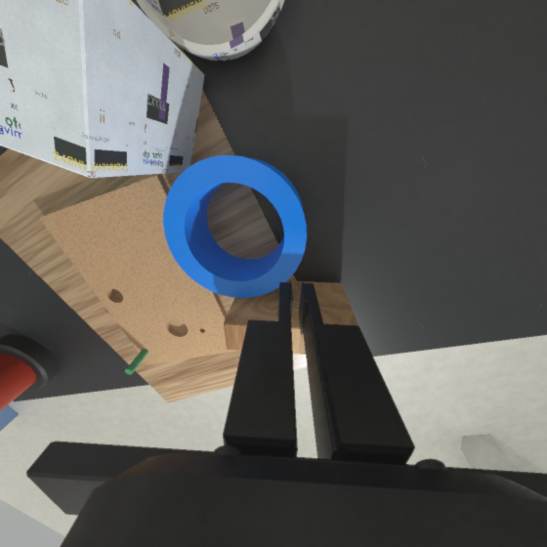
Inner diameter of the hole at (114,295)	2 cm
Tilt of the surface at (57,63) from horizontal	0 deg
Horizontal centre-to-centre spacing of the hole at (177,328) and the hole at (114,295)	8 cm
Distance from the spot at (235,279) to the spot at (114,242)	14 cm
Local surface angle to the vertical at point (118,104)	0 deg
